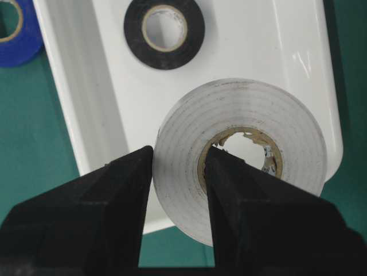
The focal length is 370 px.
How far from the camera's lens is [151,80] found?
321mm

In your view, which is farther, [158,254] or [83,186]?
[158,254]

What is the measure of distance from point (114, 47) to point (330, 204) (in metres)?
0.260

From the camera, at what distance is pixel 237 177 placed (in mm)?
109

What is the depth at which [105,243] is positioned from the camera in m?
0.089

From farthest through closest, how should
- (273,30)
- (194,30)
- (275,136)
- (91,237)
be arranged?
1. (273,30)
2. (194,30)
3. (275,136)
4. (91,237)

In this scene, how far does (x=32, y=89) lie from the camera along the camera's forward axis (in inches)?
12.13

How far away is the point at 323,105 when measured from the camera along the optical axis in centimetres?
31.9

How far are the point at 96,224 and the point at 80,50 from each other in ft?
0.797

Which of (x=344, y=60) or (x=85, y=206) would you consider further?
(x=344, y=60)

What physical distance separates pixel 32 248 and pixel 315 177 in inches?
4.68

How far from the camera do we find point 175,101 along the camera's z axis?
1.067ft

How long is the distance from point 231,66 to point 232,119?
0.192 metres

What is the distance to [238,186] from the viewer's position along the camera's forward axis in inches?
3.94

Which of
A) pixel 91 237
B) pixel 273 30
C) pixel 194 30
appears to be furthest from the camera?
pixel 273 30

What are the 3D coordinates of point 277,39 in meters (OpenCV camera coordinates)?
(0.086, -0.093, 0.335)

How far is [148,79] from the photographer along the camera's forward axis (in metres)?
0.320

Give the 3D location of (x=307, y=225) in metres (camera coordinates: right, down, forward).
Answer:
(0.027, 0.017, 0.080)

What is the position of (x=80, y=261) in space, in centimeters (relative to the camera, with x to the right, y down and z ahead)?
(-2.1, 2.5, 7.8)

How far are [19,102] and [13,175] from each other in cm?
6.3

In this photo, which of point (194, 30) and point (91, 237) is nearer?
point (91, 237)

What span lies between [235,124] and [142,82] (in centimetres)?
18.4

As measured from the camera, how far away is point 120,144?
0.326m
